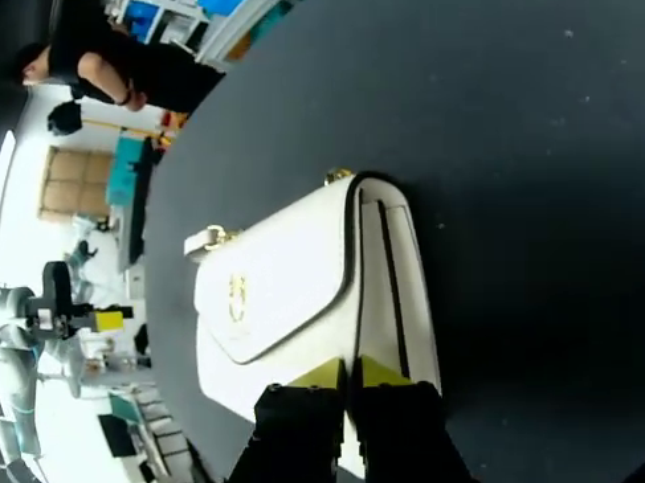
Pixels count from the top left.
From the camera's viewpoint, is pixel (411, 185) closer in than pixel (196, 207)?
yes

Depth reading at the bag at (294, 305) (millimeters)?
133

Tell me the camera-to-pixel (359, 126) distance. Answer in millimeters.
186

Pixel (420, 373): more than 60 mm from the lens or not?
yes

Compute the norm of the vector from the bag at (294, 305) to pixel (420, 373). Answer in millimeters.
68

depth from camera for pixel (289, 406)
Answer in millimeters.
74

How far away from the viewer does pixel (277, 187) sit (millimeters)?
247

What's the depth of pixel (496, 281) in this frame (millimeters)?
115

